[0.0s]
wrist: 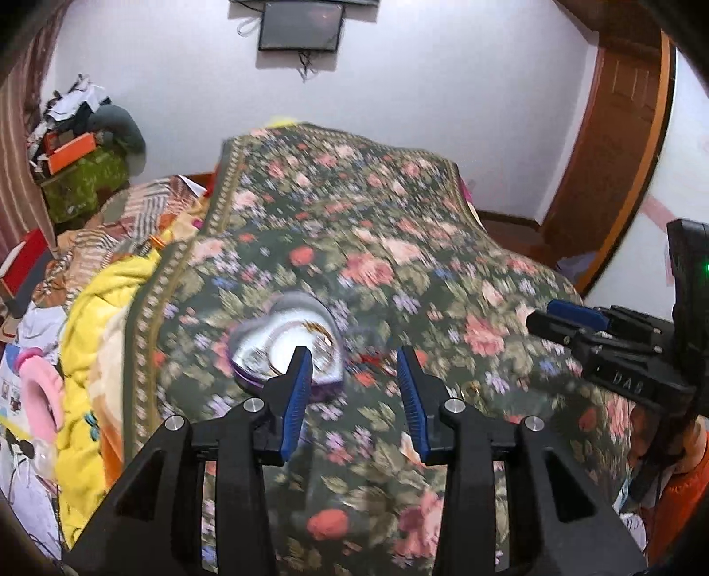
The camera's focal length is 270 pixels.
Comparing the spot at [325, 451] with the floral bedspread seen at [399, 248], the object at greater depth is the floral bedspread seen at [399, 248].
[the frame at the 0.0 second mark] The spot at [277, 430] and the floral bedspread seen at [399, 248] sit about 31.3 cm from each other.
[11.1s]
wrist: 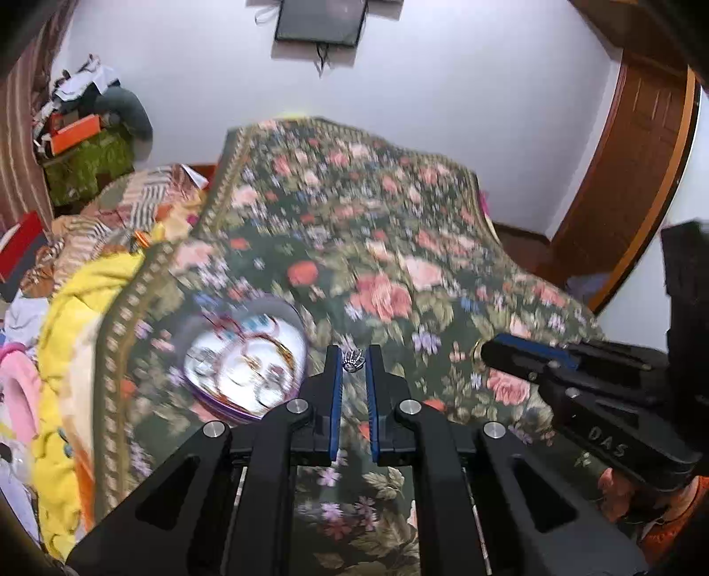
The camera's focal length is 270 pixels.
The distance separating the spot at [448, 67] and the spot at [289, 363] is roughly 155.9 cm.
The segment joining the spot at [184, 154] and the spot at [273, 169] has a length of 113.6 cm.
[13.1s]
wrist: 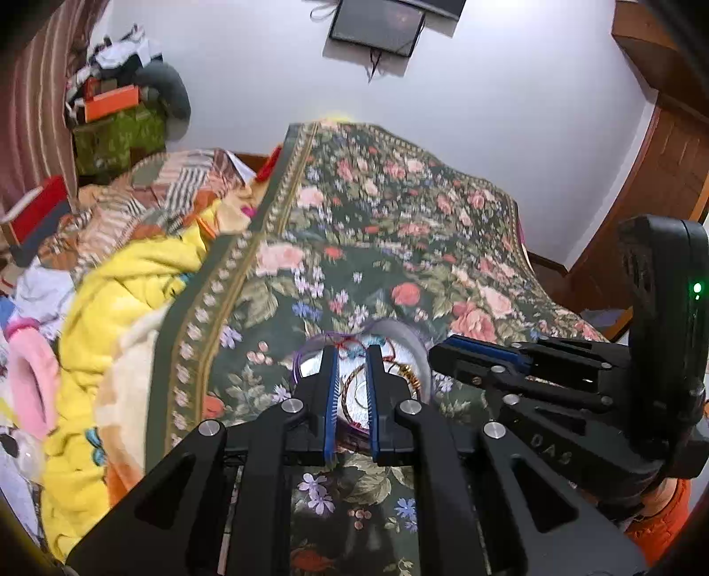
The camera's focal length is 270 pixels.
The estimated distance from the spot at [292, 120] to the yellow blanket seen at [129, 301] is 129.0 cm.
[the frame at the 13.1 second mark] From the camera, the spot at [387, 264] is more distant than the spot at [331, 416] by 20.5 cm.
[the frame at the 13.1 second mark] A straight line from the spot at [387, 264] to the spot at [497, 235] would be 56.9 cm long.
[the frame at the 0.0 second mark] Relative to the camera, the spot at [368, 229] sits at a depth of 37.1 cm.
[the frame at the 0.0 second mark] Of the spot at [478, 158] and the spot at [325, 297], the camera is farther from the spot at [478, 158].
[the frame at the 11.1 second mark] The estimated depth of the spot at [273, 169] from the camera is 51.4 cm.
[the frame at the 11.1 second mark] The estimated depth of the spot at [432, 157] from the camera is 77.3 cm.
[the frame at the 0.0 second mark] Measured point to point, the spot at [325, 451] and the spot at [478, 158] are 187.4 cm apart.
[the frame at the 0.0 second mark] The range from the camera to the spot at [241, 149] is 56.7 cm.
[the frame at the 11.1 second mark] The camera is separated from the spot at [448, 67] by 102.2 cm.
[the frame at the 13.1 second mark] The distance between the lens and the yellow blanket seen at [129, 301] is 23.0 cm.
